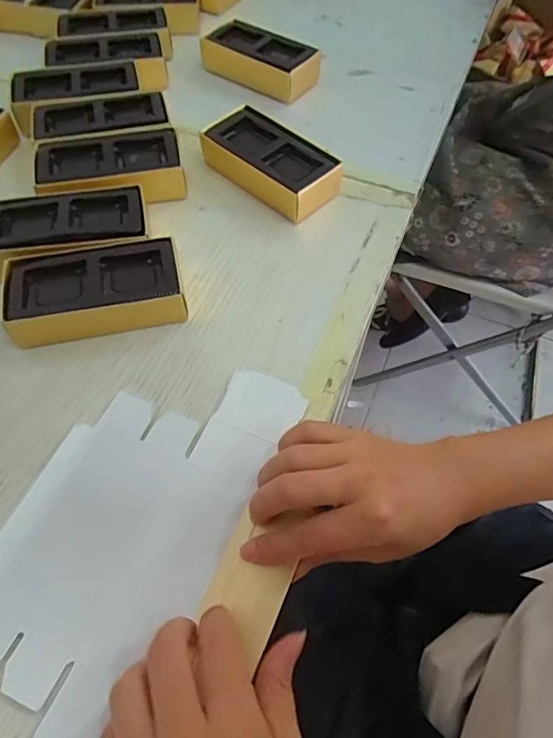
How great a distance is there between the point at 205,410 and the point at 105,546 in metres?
0.095

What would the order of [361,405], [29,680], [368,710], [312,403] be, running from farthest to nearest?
[361,405] > [368,710] > [312,403] > [29,680]

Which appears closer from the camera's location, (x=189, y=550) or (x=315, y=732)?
(x=189, y=550)

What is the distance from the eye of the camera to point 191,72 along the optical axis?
1.746 ft

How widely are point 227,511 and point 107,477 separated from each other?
73 mm

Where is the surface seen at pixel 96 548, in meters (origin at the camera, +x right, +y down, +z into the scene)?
(-0.098, 0.097, 0.275)

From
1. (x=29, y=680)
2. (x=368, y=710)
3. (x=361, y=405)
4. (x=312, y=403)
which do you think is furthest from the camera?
(x=361, y=405)

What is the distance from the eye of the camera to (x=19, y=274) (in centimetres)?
34.0

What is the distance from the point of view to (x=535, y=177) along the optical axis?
0.700 m

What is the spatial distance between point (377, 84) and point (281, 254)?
273 mm

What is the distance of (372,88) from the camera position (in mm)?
524

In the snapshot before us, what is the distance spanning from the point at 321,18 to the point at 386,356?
685 mm

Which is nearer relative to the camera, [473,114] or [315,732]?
[315,732]

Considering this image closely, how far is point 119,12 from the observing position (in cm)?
53.4

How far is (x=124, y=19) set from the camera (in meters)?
0.527

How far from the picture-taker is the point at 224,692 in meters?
0.198

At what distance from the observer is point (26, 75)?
464 millimetres

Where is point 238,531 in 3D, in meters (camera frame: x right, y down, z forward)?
(-0.022, 0.091, 0.283)

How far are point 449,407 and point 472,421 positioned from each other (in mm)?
62

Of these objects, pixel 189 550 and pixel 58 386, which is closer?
pixel 189 550

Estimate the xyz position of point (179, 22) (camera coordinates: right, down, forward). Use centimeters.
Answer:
(-10.9, -38.8, 55.6)

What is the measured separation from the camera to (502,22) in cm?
128.4

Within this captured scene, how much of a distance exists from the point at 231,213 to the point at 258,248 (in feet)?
0.155
